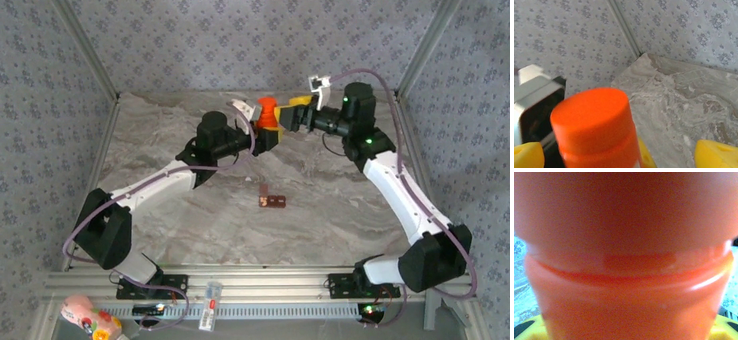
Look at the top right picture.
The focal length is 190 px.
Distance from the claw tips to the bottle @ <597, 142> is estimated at 13 millimetres.
